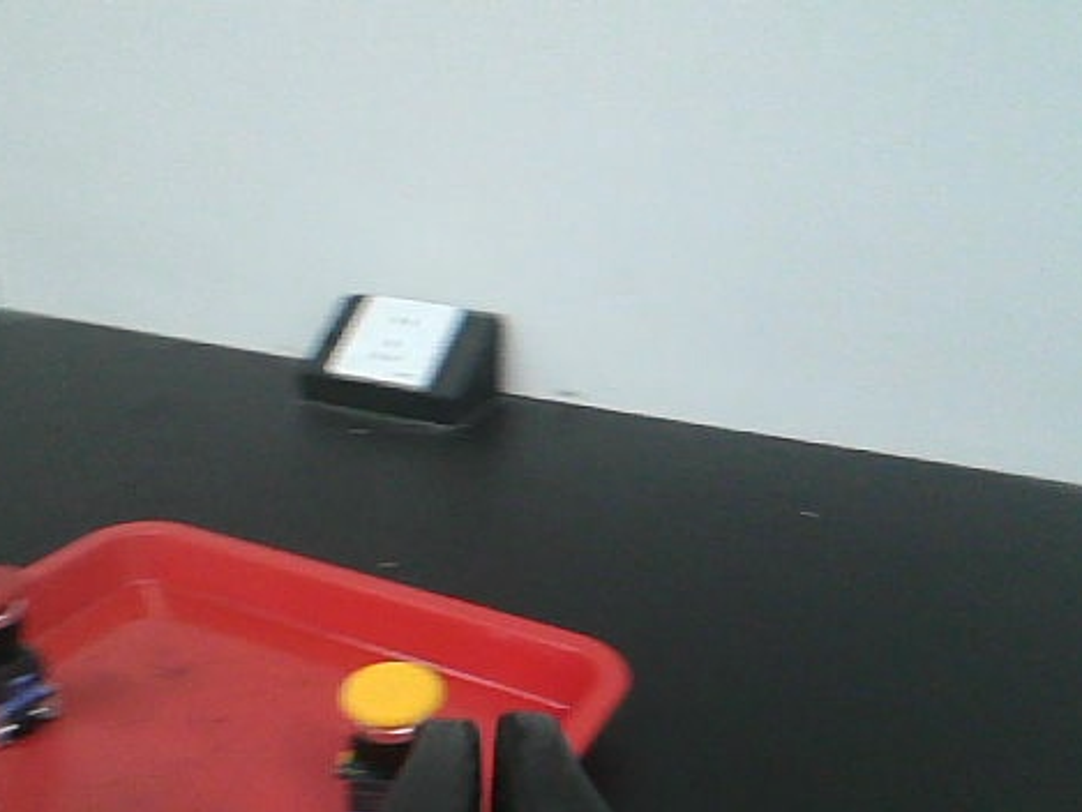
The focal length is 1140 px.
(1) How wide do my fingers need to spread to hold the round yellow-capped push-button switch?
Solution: 0.040 m
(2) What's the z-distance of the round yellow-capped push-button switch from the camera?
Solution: 0.446 m
